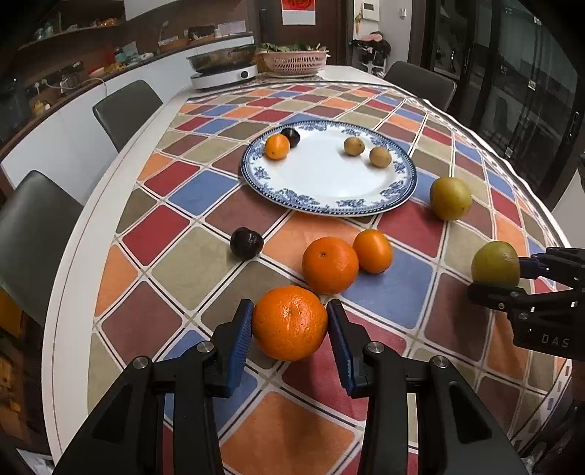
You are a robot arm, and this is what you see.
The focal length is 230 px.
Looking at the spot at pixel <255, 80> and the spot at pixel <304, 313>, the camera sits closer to the spot at pixel <304, 313>.
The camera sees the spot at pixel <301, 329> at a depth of 10.0 centimeters.
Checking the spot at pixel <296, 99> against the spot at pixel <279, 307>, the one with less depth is the spot at pixel <279, 307>.
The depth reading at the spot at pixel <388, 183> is 23.2 centimeters.
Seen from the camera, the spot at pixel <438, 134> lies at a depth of 35.3 centimeters.
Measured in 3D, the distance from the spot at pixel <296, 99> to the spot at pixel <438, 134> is 33.0 centimeters.
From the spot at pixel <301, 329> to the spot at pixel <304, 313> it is 0.8 centimeters.
